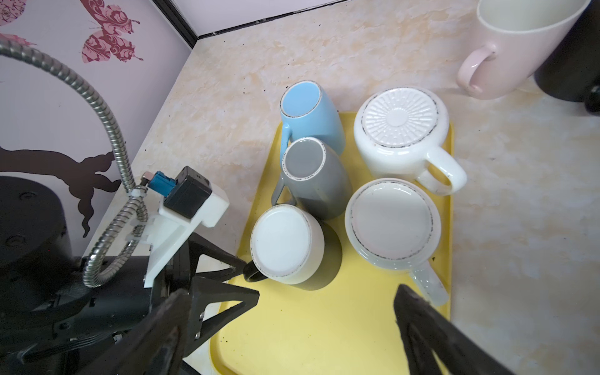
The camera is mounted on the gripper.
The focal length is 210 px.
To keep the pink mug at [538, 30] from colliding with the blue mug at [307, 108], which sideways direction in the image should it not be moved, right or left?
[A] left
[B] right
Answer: A
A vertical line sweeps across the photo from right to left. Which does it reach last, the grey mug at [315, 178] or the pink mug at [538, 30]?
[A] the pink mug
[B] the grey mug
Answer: B
